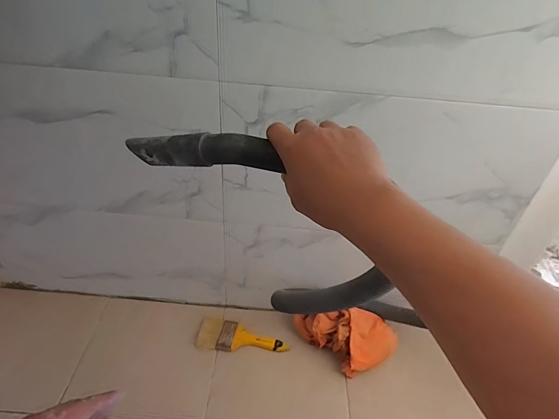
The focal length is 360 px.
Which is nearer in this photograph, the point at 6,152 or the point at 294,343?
the point at 6,152

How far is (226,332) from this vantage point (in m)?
0.869

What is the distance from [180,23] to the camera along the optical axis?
20.86 inches

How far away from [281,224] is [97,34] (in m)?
0.455

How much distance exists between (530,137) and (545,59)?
132mm

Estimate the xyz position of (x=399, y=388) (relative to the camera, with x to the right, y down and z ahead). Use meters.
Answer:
(0.255, 0.383, 0.776)

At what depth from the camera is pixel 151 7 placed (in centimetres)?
51.4

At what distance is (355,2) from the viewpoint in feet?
1.694

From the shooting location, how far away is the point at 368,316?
839mm

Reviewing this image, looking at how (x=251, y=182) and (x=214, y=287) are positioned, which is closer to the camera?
(x=251, y=182)

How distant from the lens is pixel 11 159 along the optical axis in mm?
700

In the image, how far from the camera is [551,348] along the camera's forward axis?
0.185 m

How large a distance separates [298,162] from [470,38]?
0.394 m

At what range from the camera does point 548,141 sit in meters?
0.624

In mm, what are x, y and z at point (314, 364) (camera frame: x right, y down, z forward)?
(81, 360, 842)

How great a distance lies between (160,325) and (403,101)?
0.765m

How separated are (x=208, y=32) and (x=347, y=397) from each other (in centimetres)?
75.9

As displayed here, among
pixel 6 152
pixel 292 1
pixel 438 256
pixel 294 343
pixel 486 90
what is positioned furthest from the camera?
pixel 294 343

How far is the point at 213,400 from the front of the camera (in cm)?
77.4

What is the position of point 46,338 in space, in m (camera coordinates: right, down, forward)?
(-0.545, 0.304, 0.854)

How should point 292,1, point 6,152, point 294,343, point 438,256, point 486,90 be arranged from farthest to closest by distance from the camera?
point 294,343 → point 6,152 → point 486,90 → point 292,1 → point 438,256

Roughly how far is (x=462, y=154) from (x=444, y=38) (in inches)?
8.19

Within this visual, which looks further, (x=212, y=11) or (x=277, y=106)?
(x=277, y=106)
